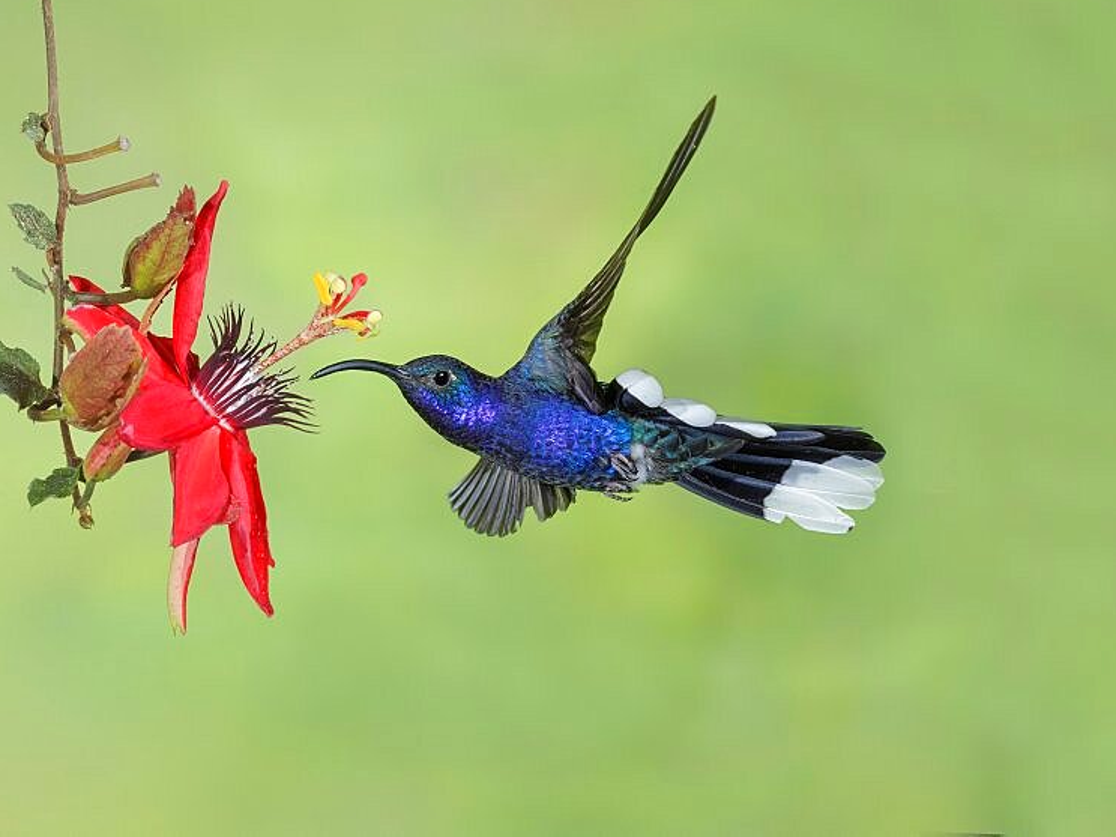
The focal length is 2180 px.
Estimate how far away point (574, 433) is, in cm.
55.5
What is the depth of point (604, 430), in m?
0.563
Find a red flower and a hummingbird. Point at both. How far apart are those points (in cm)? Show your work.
Red flower: pixel (205, 420), depth ≈ 50.0 cm
Hummingbird: pixel (624, 426), depth ≈ 56.7 cm
Gap across the image ≈ 10.3 cm
Depth gap = 56.7 - 50.0 = 6.7 cm
Distance = √(gap across the image² + depth gap²) = √(10.3² + 6.7²) = 12.3 cm
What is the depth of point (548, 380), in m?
0.564
